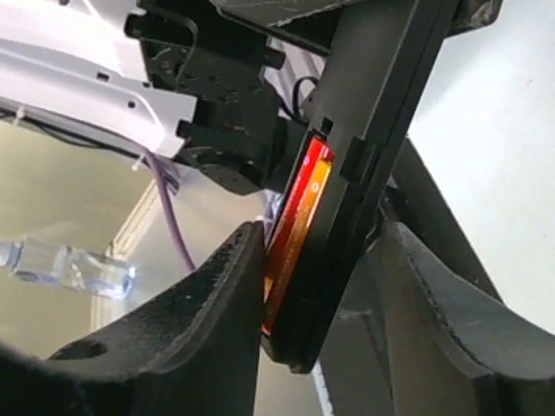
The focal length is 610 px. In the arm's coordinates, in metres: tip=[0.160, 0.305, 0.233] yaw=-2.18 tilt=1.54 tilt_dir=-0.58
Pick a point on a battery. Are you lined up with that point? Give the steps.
Battery: at (300, 205)
Going straight down, the gripper lands at: (323, 230)
Offset right in the picture: about 0.006 m (as if seen from straight overhead; perspective puts the point's pixel left of the landing spot)
Offset up in the picture: about 0.000 m
Picture right, in the arm's axes = (cos(yaw), sin(yaw)) = (cos(-2.18), sin(-2.18)) = (-0.572, -0.820)
Picture up, in the arm's axes = (-sin(yaw), cos(yaw)) = (0.820, -0.572)
Move = offset right * picture right + offset up * picture up = 0.006 * (-0.572, -0.820) + 0.000 * (0.820, -0.572) = (-0.003, -0.005) m
Target = tip + move = (0.160, 0.305) + (-0.003, -0.005) = (0.157, 0.300) m
Length of the move = sqrt((-0.003)^2 + (-0.005)^2) = 0.006 m
Lined up (within 0.02 m)? 0.006 < 0.02, so yes
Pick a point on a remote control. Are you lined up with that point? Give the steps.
Remote control: at (440, 2)
Going straight down, the gripper lands at: (323, 230)
Offset right in the picture: about 0.057 m
Offset up in the picture: about 0.018 m
Picture right, in the arm's axes = (cos(yaw), sin(yaw)) = (cos(-2.18), sin(-2.18)) = (-0.572, -0.820)
Picture up, in the arm's axes = (-sin(yaw), cos(yaw)) = (0.820, -0.572)
Move = offset right * picture right + offset up * picture up = 0.057 * (-0.572, -0.820) + 0.018 * (0.820, -0.572) = (-0.018, -0.057) m
Target = tip + move = (0.160, 0.305) + (-0.018, -0.057) = (0.142, 0.248) m
Length of the move = sqrt((-0.018)^2 + (-0.057)^2) = 0.060 m
Lined up (within 0.02 m)? 0.060 >= 0.02, so no
